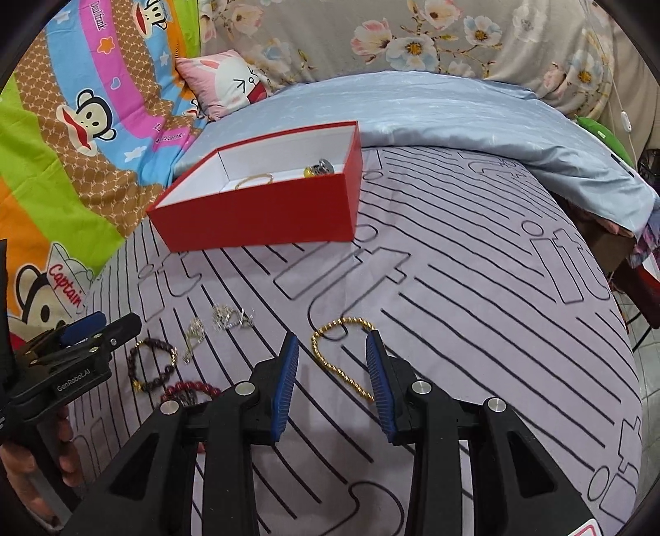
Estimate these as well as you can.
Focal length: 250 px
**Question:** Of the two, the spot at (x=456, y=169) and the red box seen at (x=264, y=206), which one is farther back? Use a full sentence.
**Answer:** Of the spot at (x=456, y=169) and the red box seen at (x=264, y=206), the one with the larger depth is the spot at (x=456, y=169).

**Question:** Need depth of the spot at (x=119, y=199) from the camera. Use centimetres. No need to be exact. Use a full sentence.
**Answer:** From the viewpoint of this photo, the spot at (x=119, y=199) is 39 centimetres away.

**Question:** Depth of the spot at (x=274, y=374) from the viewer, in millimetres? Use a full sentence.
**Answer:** The camera sees the spot at (x=274, y=374) at a depth of 89 millimetres.

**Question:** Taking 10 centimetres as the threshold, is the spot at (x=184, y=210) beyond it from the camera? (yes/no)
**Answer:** yes

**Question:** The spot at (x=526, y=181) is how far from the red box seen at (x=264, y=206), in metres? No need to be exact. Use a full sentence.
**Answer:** The 3D distance between the red box seen at (x=264, y=206) and the spot at (x=526, y=181) comes to 0.35 metres.

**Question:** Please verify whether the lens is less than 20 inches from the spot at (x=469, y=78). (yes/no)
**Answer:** no

